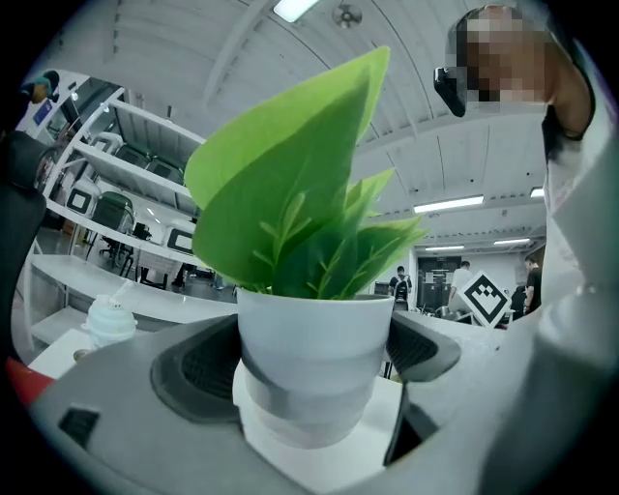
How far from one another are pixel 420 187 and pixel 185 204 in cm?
328.8

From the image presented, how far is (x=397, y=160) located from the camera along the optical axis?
71.30 inches

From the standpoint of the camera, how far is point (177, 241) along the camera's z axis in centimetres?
80.8

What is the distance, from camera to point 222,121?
1367 mm

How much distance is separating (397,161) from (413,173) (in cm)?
39.1

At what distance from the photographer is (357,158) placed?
177.1cm

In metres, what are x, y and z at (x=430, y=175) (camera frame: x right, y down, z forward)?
(1.912, -1.123, 1.859)

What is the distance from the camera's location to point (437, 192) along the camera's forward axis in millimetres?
2153

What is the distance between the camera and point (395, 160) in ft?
5.992

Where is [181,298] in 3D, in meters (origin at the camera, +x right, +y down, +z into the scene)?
(-1.205, 0.494, 1.028)

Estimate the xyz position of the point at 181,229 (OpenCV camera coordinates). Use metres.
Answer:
(-0.934, -0.106, 0.830)

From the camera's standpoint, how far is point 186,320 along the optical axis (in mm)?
713

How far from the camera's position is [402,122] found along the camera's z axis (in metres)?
1.236

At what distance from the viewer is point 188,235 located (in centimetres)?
86.8
